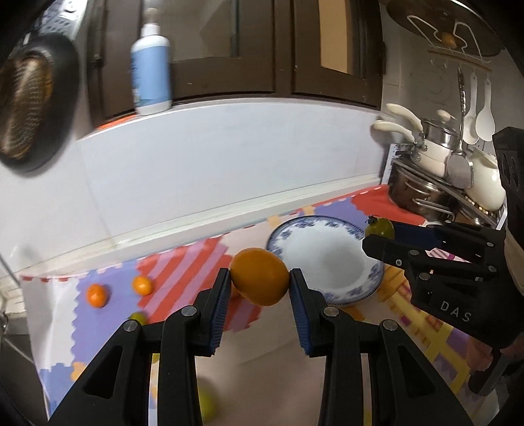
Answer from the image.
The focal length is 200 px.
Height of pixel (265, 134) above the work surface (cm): 18.0
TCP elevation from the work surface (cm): 14.9
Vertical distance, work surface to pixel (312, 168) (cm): 9.5
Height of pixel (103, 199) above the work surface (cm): 13.2
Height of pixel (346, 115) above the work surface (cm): 21.8
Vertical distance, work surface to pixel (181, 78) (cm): 29.5
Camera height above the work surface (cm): 25.6
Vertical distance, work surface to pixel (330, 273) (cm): 0.0
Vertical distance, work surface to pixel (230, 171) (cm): 12.2
